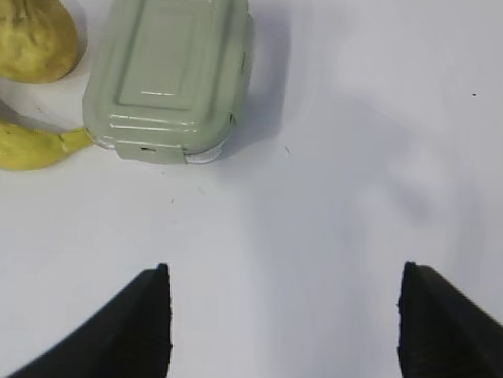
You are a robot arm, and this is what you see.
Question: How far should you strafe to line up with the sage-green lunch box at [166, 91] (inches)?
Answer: Left 2.8 inches.

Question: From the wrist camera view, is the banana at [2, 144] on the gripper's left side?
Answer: Yes.

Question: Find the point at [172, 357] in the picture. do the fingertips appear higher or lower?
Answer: Higher.

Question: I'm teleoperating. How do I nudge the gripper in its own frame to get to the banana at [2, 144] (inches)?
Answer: Left 7.5 inches; down 1.8 inches; forward 9.8 inches.

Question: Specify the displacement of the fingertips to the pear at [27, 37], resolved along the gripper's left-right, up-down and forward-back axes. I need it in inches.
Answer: Left 6.9 inches; up 0.8 inches; forward 11.4 inches.

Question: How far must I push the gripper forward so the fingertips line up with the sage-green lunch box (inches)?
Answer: ~9.6 inches.

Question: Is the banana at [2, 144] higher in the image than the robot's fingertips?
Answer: Yes.

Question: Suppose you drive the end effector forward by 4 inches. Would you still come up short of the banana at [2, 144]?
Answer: Yes.

